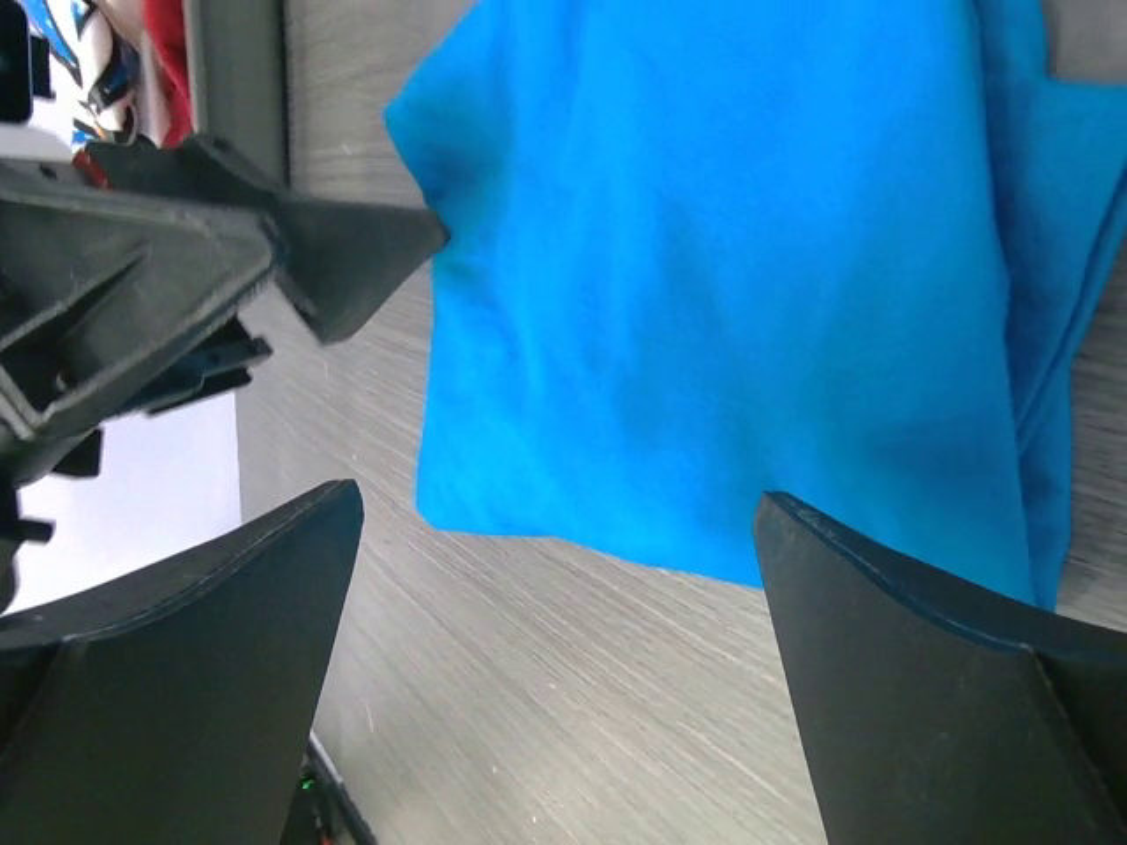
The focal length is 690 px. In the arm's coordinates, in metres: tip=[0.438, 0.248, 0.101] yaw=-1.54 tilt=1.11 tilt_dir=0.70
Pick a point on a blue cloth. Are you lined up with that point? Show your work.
Blue cloth: at (788, 247)
Where the gripper would land, going straight down: (709, 478)
Gap right in the picture ≈ 0.019 m
Gap up in the picture ≈ 0.057 m
Picture right, in the arm's axes = (cos(yaw), sin(yaw)) = (cos(-1.54), sin(-1.54)) = (0.031, -1.000)
Picture up, in the arm's axes = (-sin(yaw), cos(yaw)) = (1.000, 0.031)
Move = gap right · picture right + gap up · picture up = 0.019 · (0.031, -1.000) + 0.057 · (1.000, 0.031) = (0.058, -0.017) m
Goal = tip + move = (0.438, 0.248) + (0.058, -0.017) = (0.496, 0.231) m
Length of the move = √(0.058² + (-0.017)²) = 0.060 m
Lined up (within 0.02 m)? 0.060 ≥ 0.02, so no
